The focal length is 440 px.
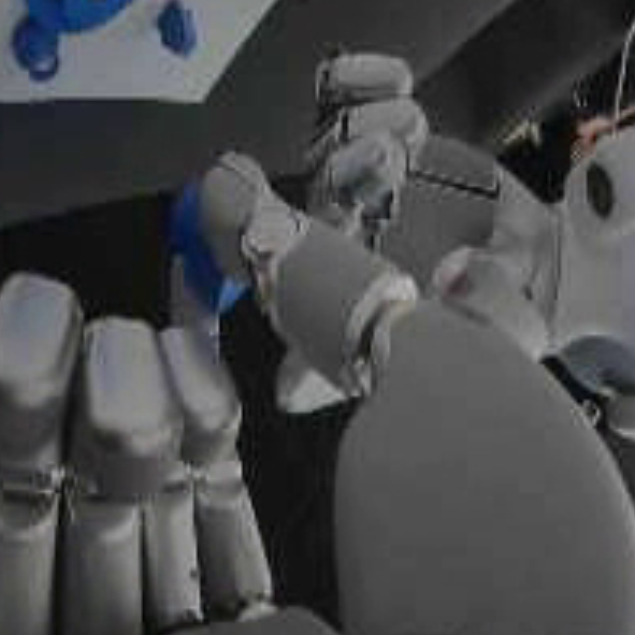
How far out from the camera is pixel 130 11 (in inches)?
7.81

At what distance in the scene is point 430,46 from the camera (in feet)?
1.809

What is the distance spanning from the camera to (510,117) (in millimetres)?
1349

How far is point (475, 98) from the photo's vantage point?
1375 millimetres

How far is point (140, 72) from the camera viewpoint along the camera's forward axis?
0.812ft

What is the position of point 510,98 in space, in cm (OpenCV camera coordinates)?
(64.4, -58.4, 131.6)

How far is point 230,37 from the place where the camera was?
10.97 inches

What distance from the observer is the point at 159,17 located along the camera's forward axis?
0.707 ft

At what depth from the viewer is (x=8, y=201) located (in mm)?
263

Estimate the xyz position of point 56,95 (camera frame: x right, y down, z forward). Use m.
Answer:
(-0.146, -0.105, 0.209)

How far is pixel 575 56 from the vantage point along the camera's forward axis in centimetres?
114.5
